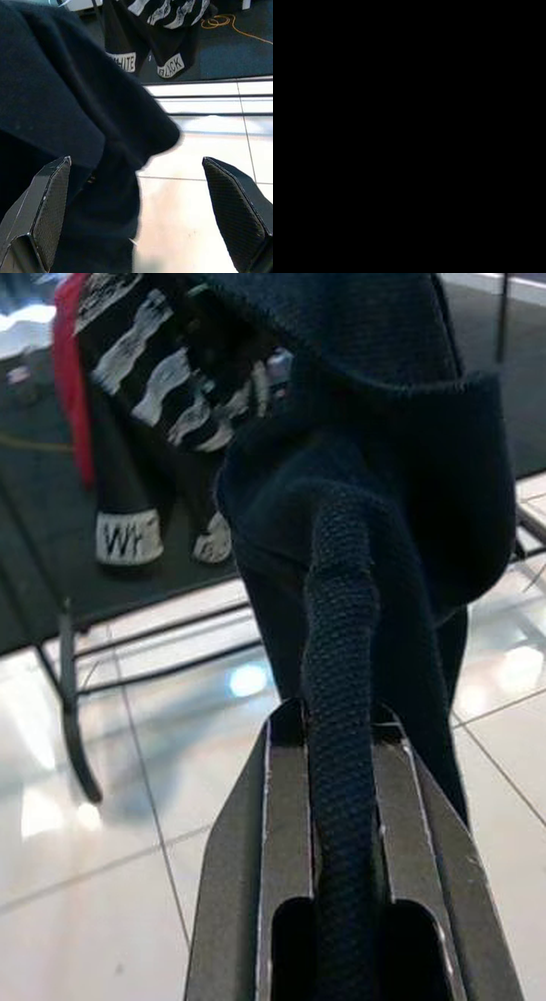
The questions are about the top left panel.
the spot at (158, 57) camera distance: 30.3 inches
the spot at (250, 230) → the spot at (191, 254) length: 26.4 inches
the spot at (250, 230) vs the spot at (171, 176) farther: the spot at (171, 176)
the spot at (171, 176) / the spot at (227, 239) distance: 29.9 inches
straight-line distance the spot at (2, 234) to the spot at (158, 57): 30.3 inches
measured depth of the spot at (12, 254): 2.5 inches
